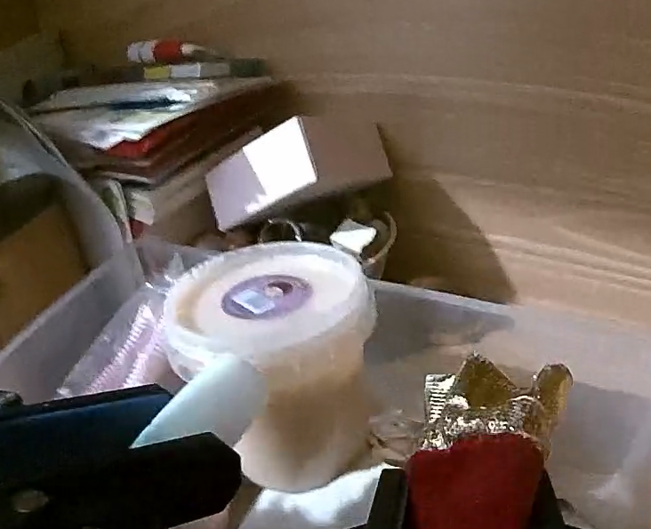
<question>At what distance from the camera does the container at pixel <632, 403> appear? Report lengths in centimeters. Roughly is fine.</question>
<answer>about 17 cm</answer>
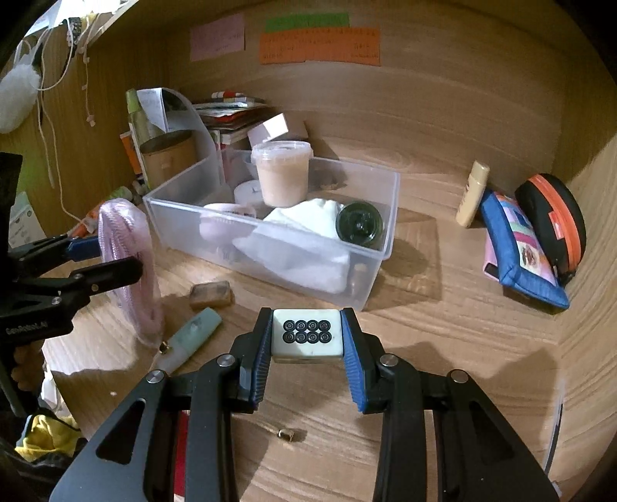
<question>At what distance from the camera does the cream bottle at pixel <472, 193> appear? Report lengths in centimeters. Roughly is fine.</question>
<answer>about 27 cm</answer>
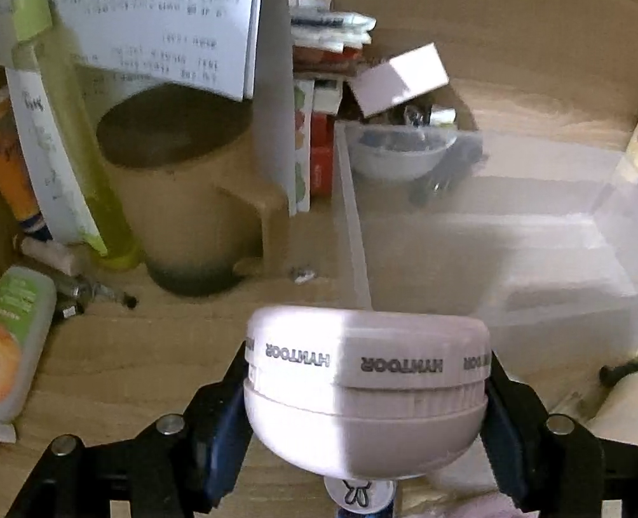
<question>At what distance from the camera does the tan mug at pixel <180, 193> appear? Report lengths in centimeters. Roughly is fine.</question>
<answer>about 18 cm</answer>
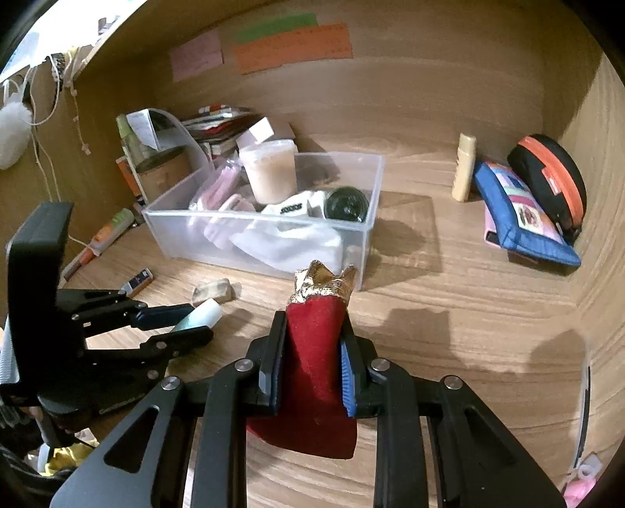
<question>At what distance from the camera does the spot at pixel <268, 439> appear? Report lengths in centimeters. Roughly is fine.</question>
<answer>about 8 cm</answer>
